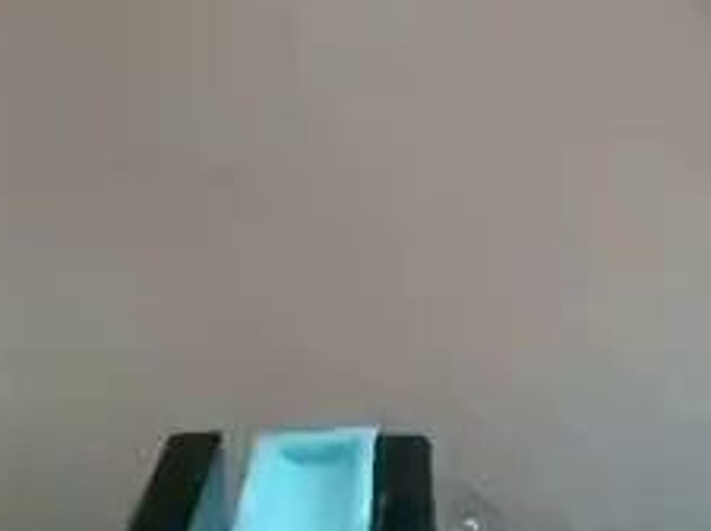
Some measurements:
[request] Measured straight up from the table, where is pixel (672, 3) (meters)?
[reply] Relative to the table, the height of pixel (672, 3) is 0.000 m.
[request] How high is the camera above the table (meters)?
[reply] The camera is 0.319 m above the table.
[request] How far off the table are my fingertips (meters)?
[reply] To bring its tips level with the table, the hand must descend 0.176 m.
